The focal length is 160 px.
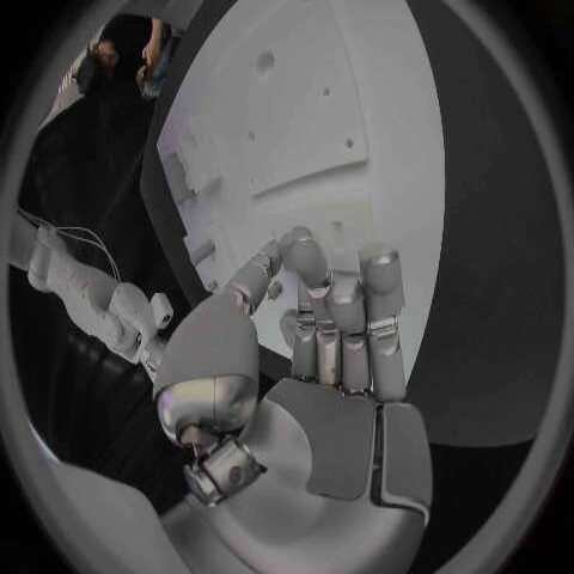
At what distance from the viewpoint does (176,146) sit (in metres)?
0.17

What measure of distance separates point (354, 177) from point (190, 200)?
0.797 ft

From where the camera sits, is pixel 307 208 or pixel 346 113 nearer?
pixel 346 113

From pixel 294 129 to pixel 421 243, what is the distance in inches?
4.34

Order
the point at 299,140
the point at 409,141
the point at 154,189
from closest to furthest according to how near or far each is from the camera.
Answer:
the point at 409,141
the point at 299,140
the point at 154,189

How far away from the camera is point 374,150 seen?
0.264 feet

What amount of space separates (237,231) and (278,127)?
0.11 metres

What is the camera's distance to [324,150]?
0.298ft

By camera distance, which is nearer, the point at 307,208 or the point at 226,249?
the point at 307,208

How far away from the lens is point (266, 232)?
0.516ft

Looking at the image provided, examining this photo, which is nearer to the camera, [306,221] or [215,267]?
[306,221]

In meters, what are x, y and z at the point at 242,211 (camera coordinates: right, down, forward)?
(-0.052, -0.068, 0.168)

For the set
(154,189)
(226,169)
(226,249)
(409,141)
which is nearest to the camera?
(409,141)

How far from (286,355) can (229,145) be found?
27.1cm

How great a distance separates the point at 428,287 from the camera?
0.10 metres

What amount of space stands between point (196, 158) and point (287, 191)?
0.398 ft

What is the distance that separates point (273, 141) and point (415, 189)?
0.10 meters

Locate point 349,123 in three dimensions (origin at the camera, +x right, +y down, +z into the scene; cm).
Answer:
(3.7, -8.0, 7.5)

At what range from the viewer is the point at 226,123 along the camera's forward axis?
0.384 ft

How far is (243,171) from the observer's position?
141 mm

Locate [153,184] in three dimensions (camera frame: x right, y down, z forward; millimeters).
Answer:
(-359, -219, 306)

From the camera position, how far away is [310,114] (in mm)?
83

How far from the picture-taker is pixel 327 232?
0.392 ft
